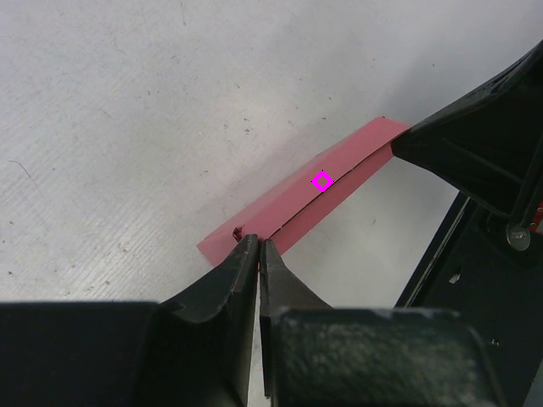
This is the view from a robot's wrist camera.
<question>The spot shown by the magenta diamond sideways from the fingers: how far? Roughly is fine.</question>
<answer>Right: 3 cm</answer>
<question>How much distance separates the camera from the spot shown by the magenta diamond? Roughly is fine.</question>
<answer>18 cm</answer>
